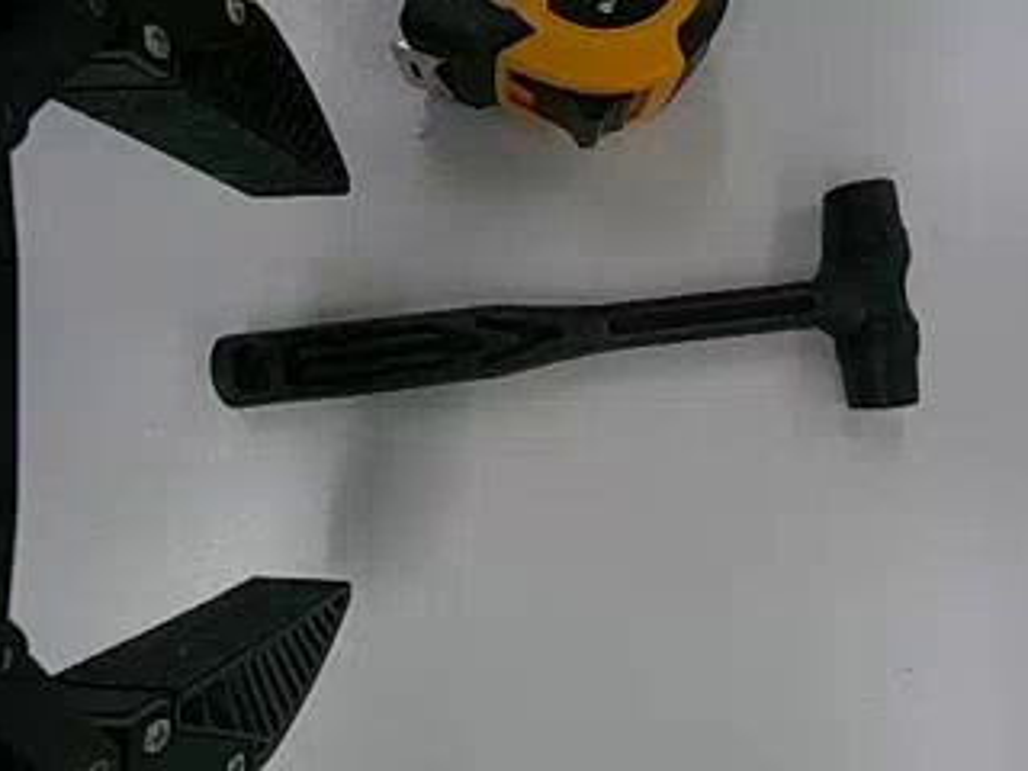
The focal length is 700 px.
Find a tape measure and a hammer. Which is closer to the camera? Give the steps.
Tape measure: at (583, 62), depth ≈ 17.6 cm
Hammer: at (493, 342), depth ≈ 19.6 cm
Comparison: 17.6 < 19.6
Closer to the camera: tape measure
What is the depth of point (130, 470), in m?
0.196
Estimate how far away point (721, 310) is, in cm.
20.9
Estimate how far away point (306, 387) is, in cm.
18.9
